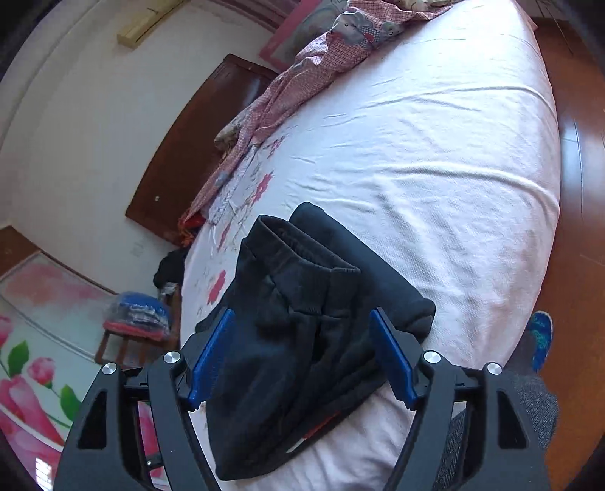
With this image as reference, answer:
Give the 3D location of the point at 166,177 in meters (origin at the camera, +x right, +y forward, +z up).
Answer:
(-1.146, 1.652, 0.632)

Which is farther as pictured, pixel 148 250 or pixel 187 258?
pixel 148 250

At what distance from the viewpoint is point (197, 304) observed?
71.5cm

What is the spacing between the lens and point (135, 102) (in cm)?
133.6

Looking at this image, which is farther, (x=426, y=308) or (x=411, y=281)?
(x=411, y=281)

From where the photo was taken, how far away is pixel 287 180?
1.778 ft

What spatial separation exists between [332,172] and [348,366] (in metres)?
0.315

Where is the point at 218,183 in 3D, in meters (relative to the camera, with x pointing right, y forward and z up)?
(-0.468, 1.200, 0.384)

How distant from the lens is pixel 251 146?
3.474 feet

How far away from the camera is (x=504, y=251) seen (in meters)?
0.136

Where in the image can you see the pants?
(303,340)

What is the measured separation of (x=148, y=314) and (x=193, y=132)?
4.854 feet

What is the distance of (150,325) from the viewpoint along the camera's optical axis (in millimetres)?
1149

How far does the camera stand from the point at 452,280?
0.167m

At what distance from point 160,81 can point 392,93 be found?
216.0cm

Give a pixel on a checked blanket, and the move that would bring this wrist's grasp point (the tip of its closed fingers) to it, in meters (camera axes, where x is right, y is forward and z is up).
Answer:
(303, 75), offset (0.000, 0.537, 0.675)

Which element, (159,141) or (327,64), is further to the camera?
(159,141)

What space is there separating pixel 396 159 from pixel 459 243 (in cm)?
15.5

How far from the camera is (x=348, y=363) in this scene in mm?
169
